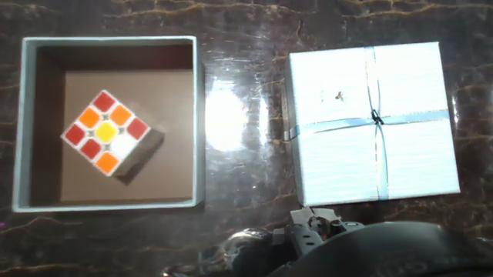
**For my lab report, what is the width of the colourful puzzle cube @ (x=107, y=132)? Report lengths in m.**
0.069

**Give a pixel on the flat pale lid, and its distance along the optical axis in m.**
(x=370, y=122), 0.338 meters

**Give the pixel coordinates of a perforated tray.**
No perforated tray visible

